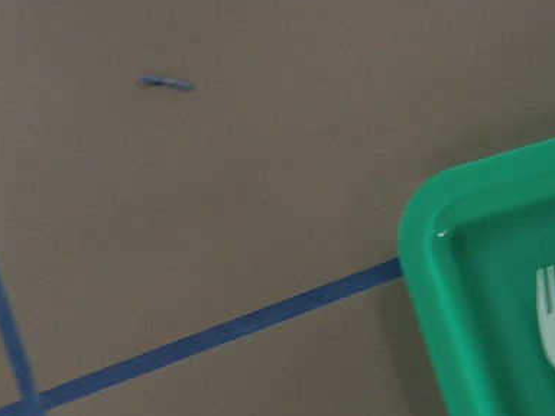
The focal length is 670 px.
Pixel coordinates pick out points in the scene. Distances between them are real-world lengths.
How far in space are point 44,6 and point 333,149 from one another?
0.599 ft

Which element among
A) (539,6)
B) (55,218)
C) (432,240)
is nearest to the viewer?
(432,240)

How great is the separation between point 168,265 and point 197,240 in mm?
20

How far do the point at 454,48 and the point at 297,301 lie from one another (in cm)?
15.2

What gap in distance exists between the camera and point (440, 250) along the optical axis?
315mm

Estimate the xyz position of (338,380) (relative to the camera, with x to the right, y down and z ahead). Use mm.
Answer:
(31, 86, 335)

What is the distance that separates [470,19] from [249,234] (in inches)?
6.26

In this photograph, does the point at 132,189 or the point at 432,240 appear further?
the point at 132,189

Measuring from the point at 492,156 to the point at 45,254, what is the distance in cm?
23.7

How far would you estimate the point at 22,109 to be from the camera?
0.379 metres

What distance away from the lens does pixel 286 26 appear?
35.6cm

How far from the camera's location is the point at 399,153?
13.36 inches

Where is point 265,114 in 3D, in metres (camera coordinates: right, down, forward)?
(-0.006, -0.049, 0.354)

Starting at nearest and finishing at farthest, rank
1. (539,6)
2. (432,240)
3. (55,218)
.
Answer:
(432,240), (539,6), (55,218)

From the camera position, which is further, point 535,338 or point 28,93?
point 28,93

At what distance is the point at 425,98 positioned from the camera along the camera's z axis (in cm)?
33.9

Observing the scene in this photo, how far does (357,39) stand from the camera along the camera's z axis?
34.8cm

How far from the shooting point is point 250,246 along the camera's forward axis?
0.349 m

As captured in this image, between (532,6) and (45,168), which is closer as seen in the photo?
(532,6)

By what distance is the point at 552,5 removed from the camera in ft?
1.089

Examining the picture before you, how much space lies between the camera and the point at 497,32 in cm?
33.6

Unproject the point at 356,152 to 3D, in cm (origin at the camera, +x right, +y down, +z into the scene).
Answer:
(4.0, -2.9, 34.3)
